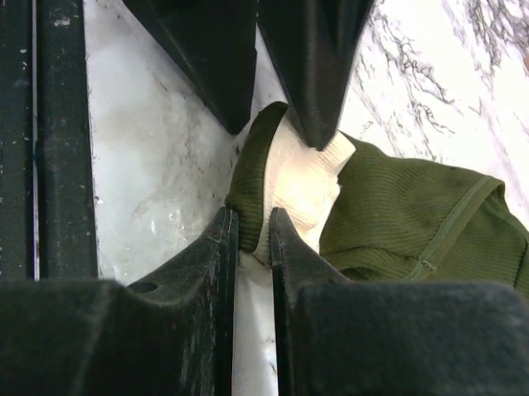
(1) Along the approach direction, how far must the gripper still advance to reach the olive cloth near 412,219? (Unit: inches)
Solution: 0.5 inches
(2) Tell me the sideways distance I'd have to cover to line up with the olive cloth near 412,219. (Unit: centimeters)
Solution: Right: 7.1 centimeters
